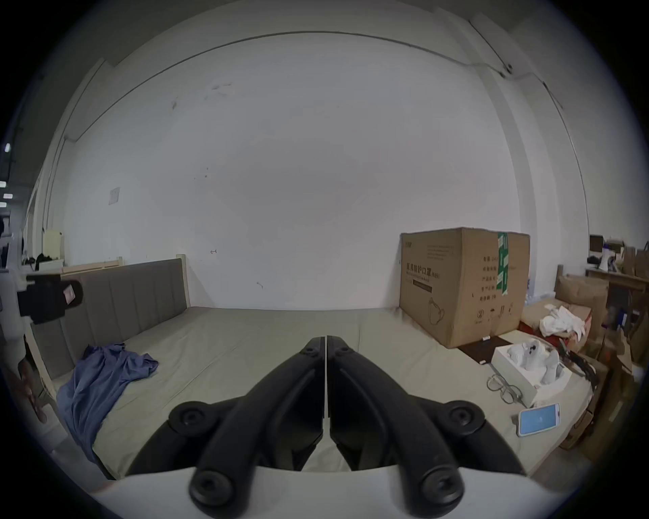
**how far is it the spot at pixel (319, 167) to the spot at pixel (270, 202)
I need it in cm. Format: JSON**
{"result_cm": 39.3}

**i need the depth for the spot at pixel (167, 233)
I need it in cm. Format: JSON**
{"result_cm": 115.6}

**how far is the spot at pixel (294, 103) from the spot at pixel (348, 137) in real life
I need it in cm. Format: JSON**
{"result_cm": 50.3}

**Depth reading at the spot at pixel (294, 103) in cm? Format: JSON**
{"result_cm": 110.1}

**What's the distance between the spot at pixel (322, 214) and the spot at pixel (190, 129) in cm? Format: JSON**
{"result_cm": 136.3}

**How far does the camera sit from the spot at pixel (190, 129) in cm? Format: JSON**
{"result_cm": 108.9}

